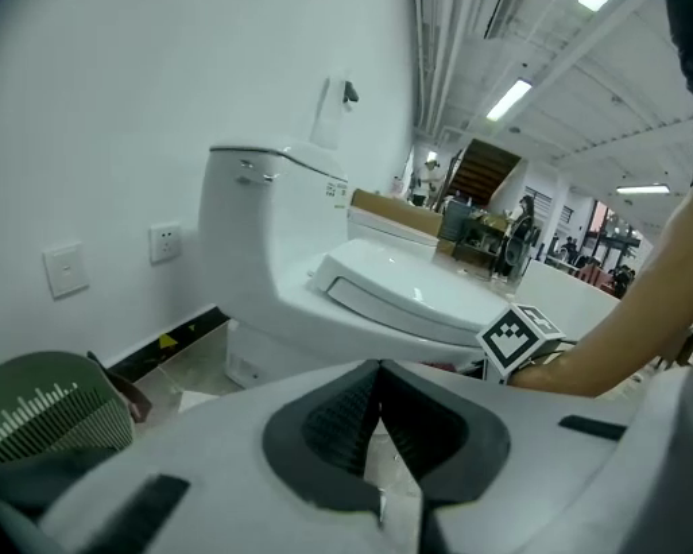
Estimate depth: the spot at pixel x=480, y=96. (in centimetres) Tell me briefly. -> The range from the camera to the spot at pixel x=480, y=96 is 211.5 centimetres.
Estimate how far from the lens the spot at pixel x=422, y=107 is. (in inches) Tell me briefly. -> In this image, the depth of the spot at pixel x=422, y=107 is roughly 108.6 inches.
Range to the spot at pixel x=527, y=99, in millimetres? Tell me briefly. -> The distance from the camera to the spot at pixel x=527, y=99 is 1472 millimetres.
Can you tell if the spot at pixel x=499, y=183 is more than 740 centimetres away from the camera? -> No.
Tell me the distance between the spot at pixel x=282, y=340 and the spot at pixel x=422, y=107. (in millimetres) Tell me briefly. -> Between the spot at pixel x=282, y=340 and the spot at pixel x=422, y=107, the distance is 4188 millimetres.
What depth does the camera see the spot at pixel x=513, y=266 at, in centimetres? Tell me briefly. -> The spot at pixel x=513, y=266 sits 291.5 centimetres from the camera.
